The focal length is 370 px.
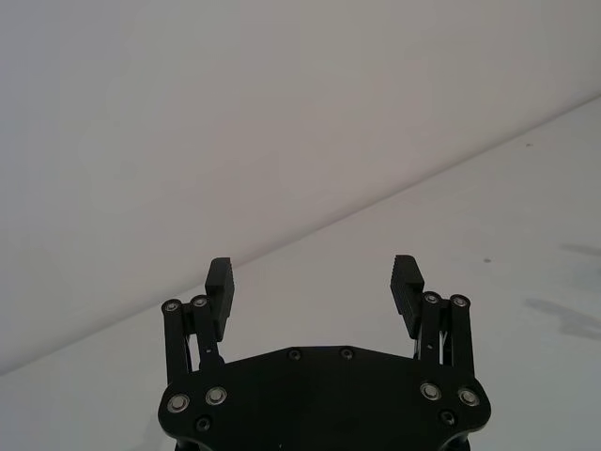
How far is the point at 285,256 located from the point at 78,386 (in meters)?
0.214

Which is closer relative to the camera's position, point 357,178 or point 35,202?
point 35,202

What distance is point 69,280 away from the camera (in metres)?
0.328

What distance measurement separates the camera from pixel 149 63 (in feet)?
0.896

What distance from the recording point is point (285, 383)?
101 mm

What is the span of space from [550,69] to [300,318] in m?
0.432

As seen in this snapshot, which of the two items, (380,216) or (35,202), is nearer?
(35,202)

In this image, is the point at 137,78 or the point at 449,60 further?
the point at 449,60

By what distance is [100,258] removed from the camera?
330mm

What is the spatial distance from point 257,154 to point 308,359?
26.2 centimetres

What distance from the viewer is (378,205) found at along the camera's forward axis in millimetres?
426

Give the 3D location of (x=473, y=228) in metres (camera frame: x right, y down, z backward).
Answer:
(0.169, 0.002, -0.358)

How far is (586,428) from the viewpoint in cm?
21.7

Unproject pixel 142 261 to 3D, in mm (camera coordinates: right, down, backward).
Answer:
(-149, 33, -349)

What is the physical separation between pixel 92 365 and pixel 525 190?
0.447 m

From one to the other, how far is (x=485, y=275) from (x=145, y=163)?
0.301 m

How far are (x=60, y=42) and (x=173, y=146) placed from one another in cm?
10.1

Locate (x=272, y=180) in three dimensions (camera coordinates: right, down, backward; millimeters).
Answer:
(-27, -45, -365)

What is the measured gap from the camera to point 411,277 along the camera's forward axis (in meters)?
0.154

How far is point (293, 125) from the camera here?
1.130ft

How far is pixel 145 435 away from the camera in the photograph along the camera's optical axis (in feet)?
0.826
